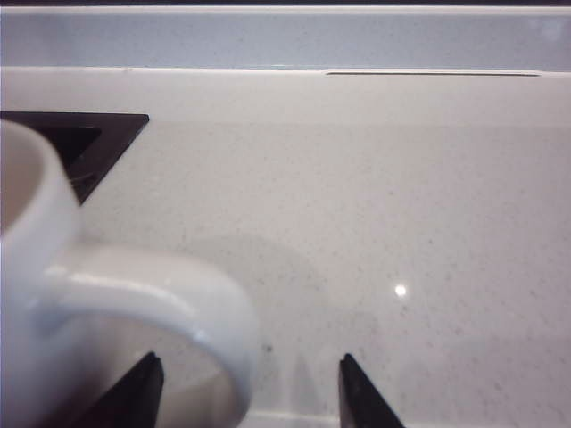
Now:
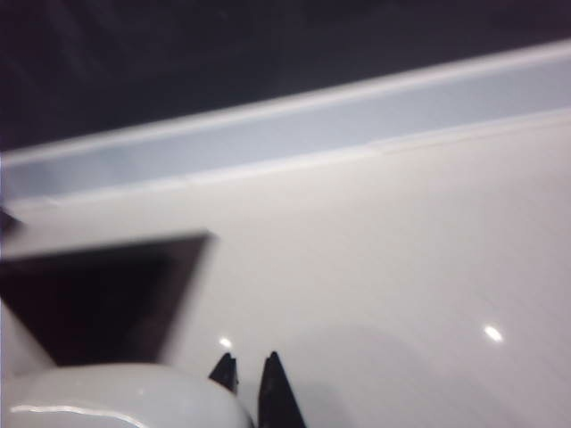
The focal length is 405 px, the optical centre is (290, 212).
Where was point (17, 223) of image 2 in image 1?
out of view
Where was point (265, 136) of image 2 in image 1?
[219, 37]
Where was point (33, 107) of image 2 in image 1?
out of view
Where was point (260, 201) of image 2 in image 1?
[204, 101]
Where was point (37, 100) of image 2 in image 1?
out of view
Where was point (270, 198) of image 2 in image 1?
[215, 99]
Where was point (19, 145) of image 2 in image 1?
out of view
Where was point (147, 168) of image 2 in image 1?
[88, 48]
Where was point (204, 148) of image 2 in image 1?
[153, 37]
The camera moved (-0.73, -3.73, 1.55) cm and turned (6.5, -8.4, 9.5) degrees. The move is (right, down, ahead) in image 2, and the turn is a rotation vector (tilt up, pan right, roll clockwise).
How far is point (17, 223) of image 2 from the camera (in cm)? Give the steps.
Match in image 1: out of view, so can't triangulate
Estimated depth ≈ 41.7 cm
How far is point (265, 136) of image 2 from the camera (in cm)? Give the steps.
Match in image 1: (219, 37)
Lens distortion: small
Corrected for the turn = (219, 37) rotated by (-6.5, 8.4, -9.5) degrees = (258, 100)
Shift in y = 100 - 136 = -36 px
Pixels from centre = 100 - 212 = -112 px
Depth = (focal length × move down - pixels from centre × move ahead) / shift = (405 × (-3.73) - (-112) × 1.55) / (-36) = (-1510.65 - (-173.6)) / (-36) = -1337.05 / (-36) = 37.1 cm
